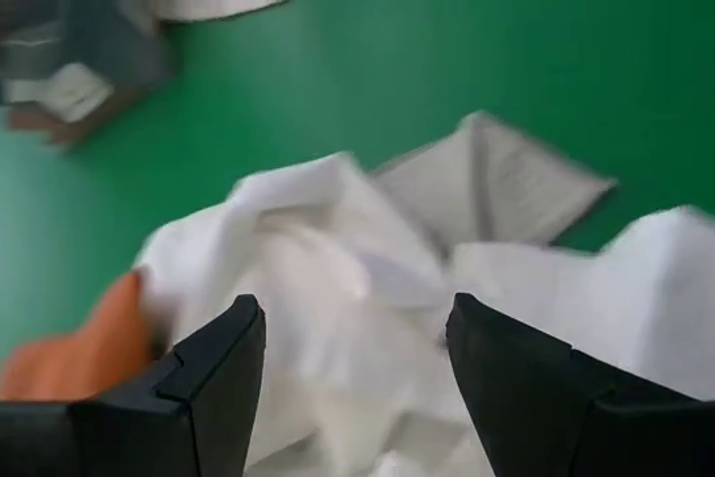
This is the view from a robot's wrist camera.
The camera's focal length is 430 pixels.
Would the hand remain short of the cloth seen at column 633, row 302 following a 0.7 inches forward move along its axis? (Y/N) Y
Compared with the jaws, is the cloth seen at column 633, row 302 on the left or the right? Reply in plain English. Hmm, right.
